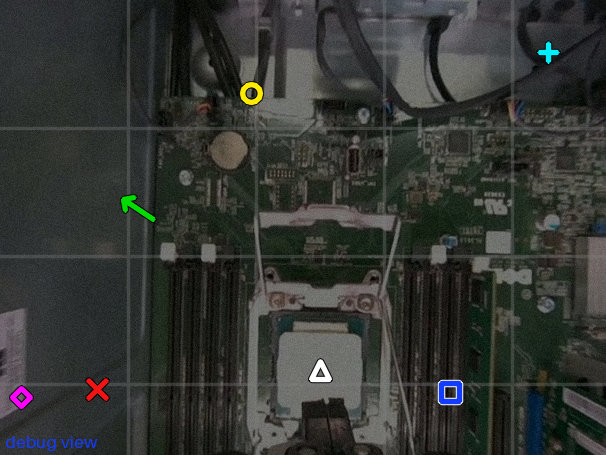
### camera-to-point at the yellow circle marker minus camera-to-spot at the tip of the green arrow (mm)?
The point at the yellow circle marker is farther by 52 mm.

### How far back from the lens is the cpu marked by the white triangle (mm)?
I'd estimate 219 mm.

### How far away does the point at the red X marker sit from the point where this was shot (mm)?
Roughly 175 mm from the viewpoint.

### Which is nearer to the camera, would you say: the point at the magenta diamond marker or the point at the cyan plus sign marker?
I'd say the point at the magenta diamond marker.

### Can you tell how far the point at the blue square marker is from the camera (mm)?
Roughly 225 mm from the viewpoint.

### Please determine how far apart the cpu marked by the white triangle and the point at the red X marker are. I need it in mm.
It comes to 105 mm.

